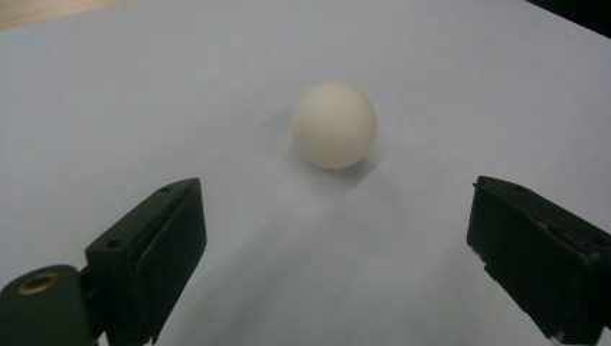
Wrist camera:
As far as I can tell, the point at (434,173) is 165 millimetres from the camera.
Comparing how far the point at (170,87) and the point at (186,175) are from the camera, the farther is the point at (170,87).
The actual distance between the point at (170,87) and the point at (434,173) is close to 155 millimetres.
The 3D distance between the point at (418,49) and the point at (186,175) comes to 189 millimetres.
Looking at the point at (301,120) and the point at (418,49), what sits nearer the lens is the point at (301,120).
